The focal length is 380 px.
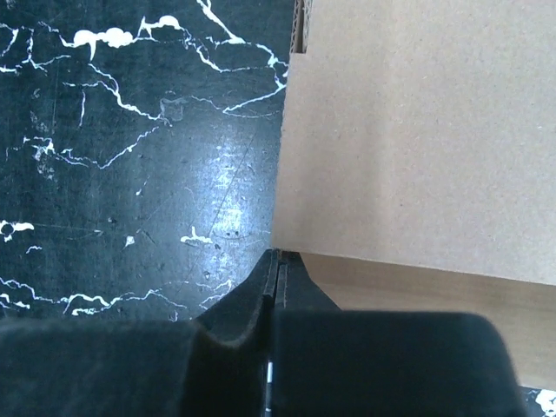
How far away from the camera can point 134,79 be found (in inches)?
7.20

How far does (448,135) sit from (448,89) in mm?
13

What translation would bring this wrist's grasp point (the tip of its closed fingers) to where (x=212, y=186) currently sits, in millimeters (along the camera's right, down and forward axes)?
(-33, -30, 36)

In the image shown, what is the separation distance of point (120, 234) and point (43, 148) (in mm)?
57

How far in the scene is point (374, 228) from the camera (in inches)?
4.52

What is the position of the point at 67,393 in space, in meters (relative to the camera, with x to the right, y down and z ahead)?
(-0.016, 0.014, 0.030)

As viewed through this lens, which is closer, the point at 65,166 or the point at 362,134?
the point at 362,134

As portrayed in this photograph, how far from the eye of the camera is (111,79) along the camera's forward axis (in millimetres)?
185

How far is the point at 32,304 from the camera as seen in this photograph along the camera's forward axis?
0.684ft

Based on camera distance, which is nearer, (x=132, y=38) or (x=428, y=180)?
(x=428, y=180)

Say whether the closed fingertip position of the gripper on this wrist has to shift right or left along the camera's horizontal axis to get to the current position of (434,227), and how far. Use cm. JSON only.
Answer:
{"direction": "right", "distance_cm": 4.7}

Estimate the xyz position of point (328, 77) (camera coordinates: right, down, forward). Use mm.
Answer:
(16, -40, 114)

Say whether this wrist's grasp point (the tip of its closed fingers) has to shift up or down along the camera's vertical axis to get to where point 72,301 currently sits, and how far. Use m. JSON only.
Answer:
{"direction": "down", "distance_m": 0.030}

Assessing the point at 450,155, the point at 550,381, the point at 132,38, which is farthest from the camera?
the point at 132,38

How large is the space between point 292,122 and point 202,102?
0.253ft

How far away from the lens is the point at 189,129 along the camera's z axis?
0.600ft

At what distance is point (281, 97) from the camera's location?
0.574 feet

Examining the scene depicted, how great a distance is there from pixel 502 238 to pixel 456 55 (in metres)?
0.056

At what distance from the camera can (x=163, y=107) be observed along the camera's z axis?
183 mm

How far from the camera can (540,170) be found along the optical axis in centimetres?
10.6

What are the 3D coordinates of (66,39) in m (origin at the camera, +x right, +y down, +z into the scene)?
(-0.100, -0.080, 0.185)

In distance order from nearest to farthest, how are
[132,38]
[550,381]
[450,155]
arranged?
[450,155], [550,381], [132,38]

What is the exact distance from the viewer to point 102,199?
19.4 centimetres

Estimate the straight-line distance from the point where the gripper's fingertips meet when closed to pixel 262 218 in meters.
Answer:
0.039

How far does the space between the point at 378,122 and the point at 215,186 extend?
0.095 metres

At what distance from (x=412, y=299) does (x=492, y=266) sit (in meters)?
0.056

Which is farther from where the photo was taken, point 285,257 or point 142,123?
point 142,123
